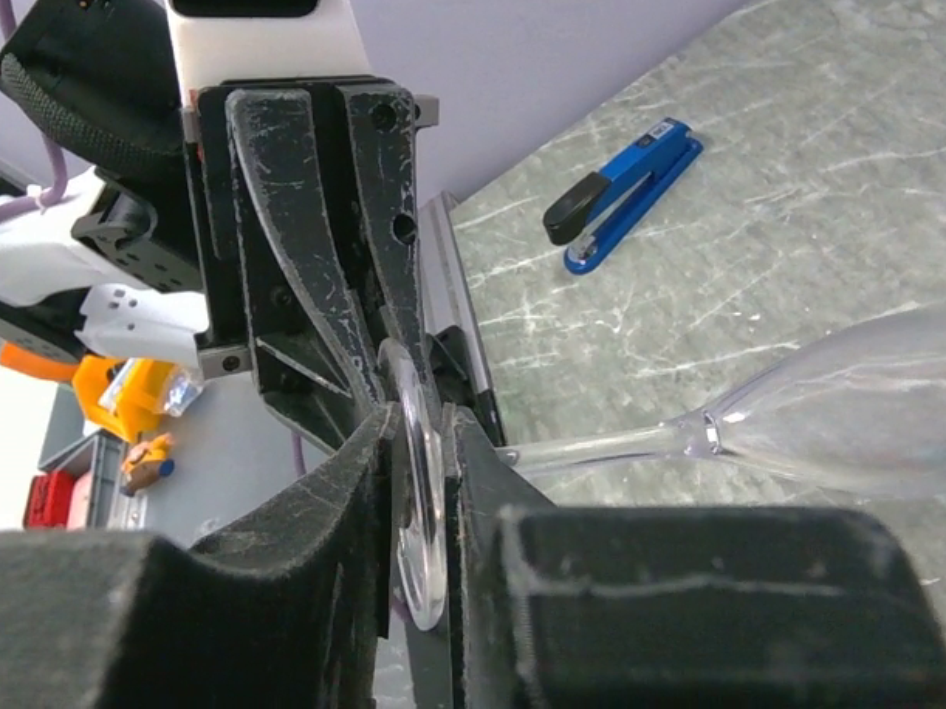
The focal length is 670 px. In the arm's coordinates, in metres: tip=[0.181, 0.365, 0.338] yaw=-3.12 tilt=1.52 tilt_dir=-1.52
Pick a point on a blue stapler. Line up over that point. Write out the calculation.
Blue stapler: pixel (599, 209)
Where the gripper would land: (783, 665)
Error right in the image: about -0.039 m
Error up in the image: about 0.345 m
Image right, in the arm's axes = (cos(yaw), sin(yaw)) = (cos(-3.12), sin(-3.12)) = (-1.000, -0.022)
Image up, in the arm's axes = (-sin(yaw), cos(yaw)) = (0.022, -1.000)
Move = error right * image right + error up * image up = -0.039 * (-1.000, -0.022) + 0.345 * (0.022, -1.000) = (0.047, -0.344) m
Goal = tip + move = (0.181, 0.365) + (0.047, -0.344) = (0.228, 0.021) m
Distance to move = sqrt(0.047^2 + (-0.344)^2) = 0.347 m
Already lined up (within 0.02 m)? 0.347 >= 0.02, so no
